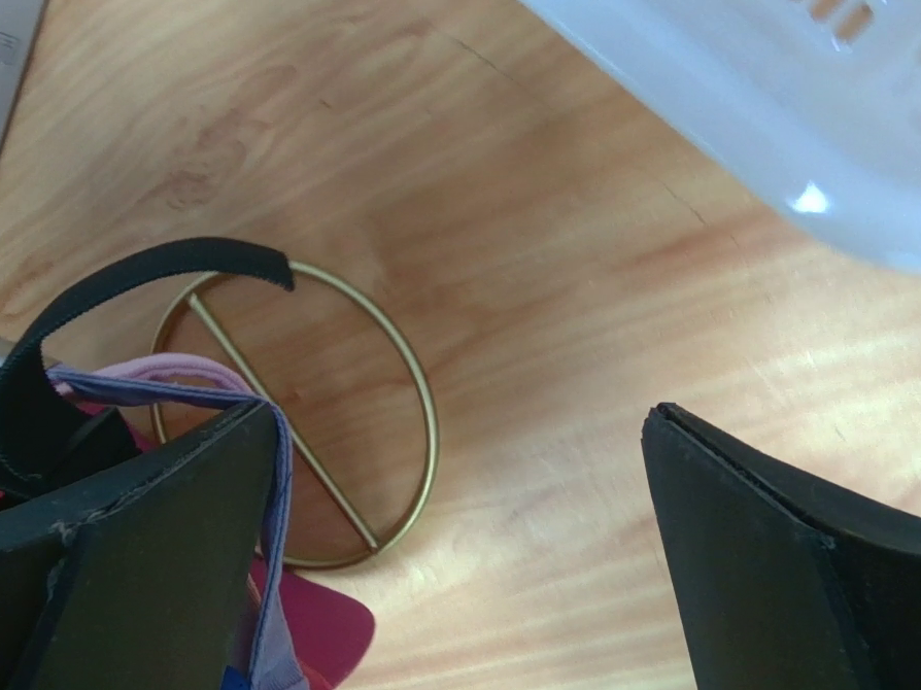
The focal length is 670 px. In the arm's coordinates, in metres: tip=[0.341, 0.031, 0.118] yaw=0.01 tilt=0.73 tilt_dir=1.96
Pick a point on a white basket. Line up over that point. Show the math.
White basket: pixel (904, 98)
Going straight down, the gripper lands at: (548, 330)
Error right in the image ≈ 0.098 m
Error up in the image ≈ 0.073 m
Image right, in the arm's axes = (cos(yaw), sin(yaw)) = (cos(0.01), sin(0.01)) = (1.000, 0.010)
Image up, in the arm's axes = (-sin(yaw), cos(yaw)) = (-0.010, 1.000)
Move = error right × image right + error up × image up = 0.098 × (1.000, 0.010) + 0.073 × (-0.010, 1.000) = (0.097, 0.074) m
New position = tip + move = (0.341, 0.031) + (0.097, 0.074) = (0.438, 0.105) m
Length of the move = √(0.097² + 0.074²) = 0.122 m
Lined up to begin with (within 0.02 m)? 0.122 ≥ 0.02, so no
